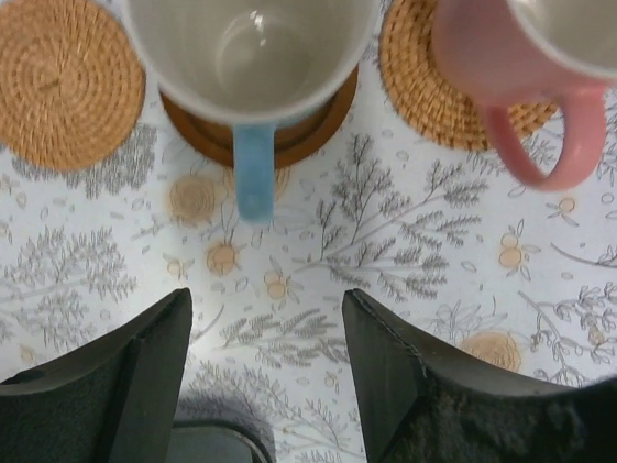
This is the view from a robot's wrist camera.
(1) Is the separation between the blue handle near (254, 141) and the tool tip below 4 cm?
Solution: No
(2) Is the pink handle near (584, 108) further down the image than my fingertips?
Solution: No
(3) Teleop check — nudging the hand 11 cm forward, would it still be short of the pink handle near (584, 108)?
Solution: No
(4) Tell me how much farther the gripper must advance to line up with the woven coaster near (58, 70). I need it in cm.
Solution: 14.9
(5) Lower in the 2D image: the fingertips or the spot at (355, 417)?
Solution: The spot at (355, 417)
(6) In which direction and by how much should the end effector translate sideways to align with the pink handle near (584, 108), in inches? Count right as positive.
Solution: 4.3
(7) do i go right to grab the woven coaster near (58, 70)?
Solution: No
